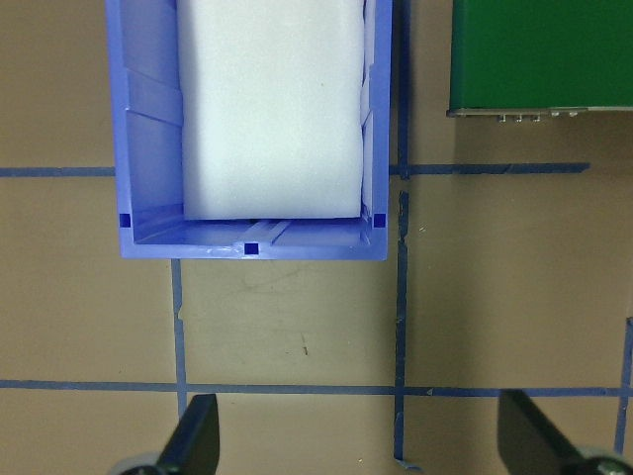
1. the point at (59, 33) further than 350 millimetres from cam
Yes
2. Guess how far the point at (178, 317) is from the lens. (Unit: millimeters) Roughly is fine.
494
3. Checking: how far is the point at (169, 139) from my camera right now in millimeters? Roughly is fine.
405
